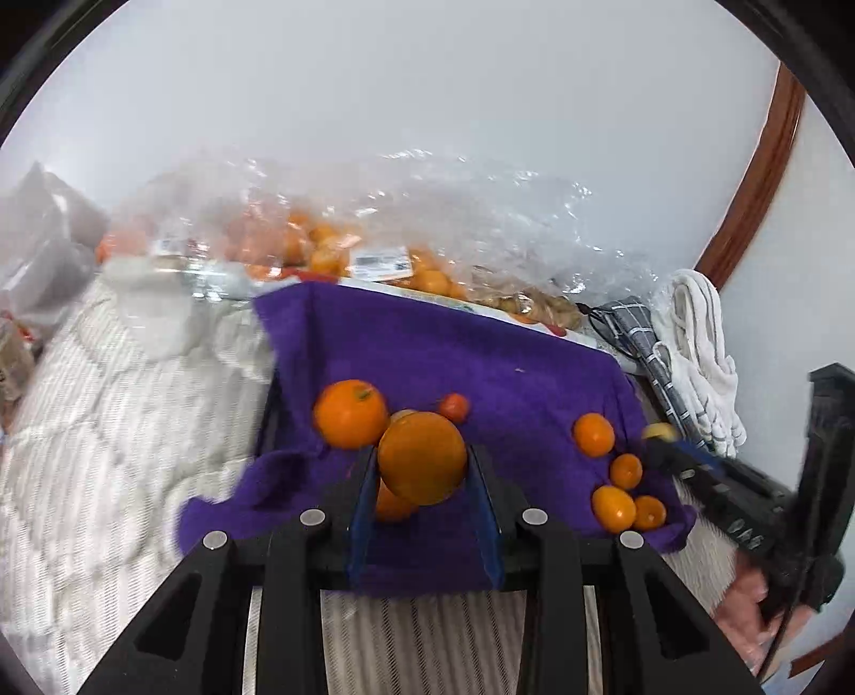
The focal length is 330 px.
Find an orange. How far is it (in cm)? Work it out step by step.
Pixel: (422, 457)
Edges: (402, 417), (443, 499)
Apparent size = √((443 − 402)² + (499 − 417)²) = 92 px
Physical size ≈ 3.3 cm
Distance from the camera = focal length × physical size ÷ apparent size = 330 × 3.3 ÷ 92 = 11.8 cm
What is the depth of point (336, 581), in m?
0.063
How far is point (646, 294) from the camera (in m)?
0.356
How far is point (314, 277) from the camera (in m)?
0.254
